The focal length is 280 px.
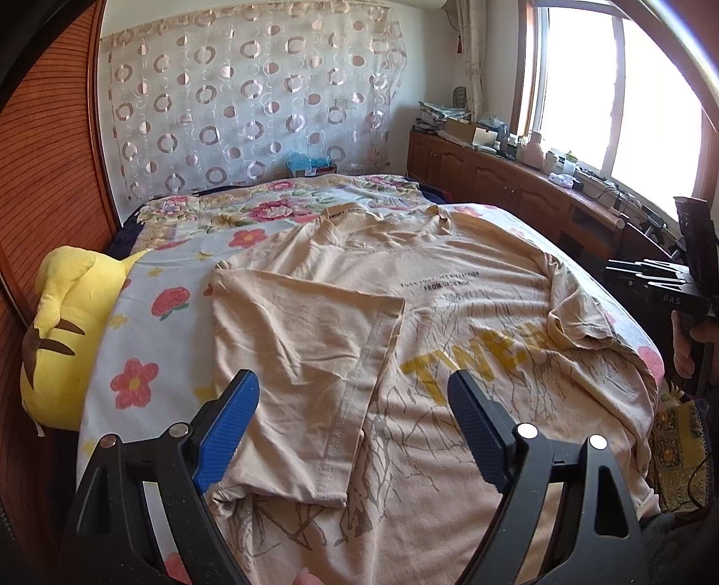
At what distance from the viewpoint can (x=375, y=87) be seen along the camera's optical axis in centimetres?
156.7

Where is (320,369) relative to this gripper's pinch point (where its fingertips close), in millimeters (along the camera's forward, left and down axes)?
(64, 22, 12)

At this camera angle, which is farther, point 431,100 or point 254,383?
point 431,100

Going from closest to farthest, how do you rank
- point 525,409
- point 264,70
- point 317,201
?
point 525,409 → point 317,201 → point 264,70

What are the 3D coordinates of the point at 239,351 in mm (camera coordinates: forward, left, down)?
(200, 87, 37)

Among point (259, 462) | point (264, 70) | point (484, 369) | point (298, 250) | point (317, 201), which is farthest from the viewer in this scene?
point (264, 70)

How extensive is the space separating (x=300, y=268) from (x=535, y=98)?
2116 mm

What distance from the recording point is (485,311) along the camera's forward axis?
0.25 metres

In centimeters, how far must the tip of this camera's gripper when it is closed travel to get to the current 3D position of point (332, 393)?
5.5

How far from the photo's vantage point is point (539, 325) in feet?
0.80

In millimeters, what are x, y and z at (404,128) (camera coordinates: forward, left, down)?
(1885, -422, -1404)

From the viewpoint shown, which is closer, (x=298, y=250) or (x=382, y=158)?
(x=298, y=250)

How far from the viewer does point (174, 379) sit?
18.4cm

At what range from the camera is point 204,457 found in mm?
60

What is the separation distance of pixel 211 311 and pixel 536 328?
1.066 ft

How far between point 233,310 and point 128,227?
102.7 centimetres

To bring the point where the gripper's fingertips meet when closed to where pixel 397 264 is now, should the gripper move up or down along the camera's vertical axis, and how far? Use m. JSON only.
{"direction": "up", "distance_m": 0.077}

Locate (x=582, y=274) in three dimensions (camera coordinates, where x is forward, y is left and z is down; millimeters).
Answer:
(336, -375, -47)

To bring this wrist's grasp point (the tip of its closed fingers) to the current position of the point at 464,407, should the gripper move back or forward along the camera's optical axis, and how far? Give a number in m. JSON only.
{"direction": "back", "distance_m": 0.042}

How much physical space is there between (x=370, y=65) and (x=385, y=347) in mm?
2132

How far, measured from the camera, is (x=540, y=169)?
124.9 cm

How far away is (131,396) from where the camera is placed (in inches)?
6.47

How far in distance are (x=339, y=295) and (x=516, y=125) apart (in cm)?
201.2

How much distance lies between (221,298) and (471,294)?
9.92 inches

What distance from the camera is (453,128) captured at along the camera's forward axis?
1524mm

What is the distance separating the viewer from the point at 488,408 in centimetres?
7.8

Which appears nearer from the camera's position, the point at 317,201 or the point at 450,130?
the point at 317,201
